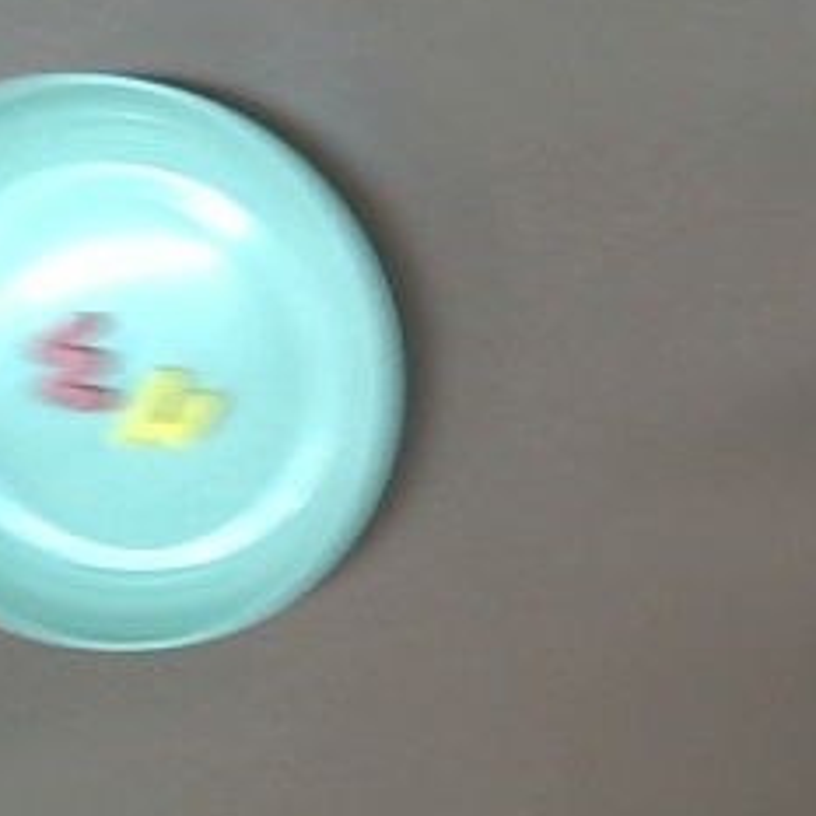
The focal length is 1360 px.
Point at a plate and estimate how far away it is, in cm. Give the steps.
Position in the image: (106, 372)
Endpoints: (101, 75), (101, 649)
Span in the image = 649 − 75 = 574 px
True span ≈ 20.0 cm
Distance from the camera = focal length × true span ÷ span in the image = 1360 × 20.0 ÷ 574 = 47.4 cm
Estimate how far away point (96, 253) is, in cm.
47.3
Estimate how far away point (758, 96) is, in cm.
46.2
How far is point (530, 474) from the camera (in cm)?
49.3
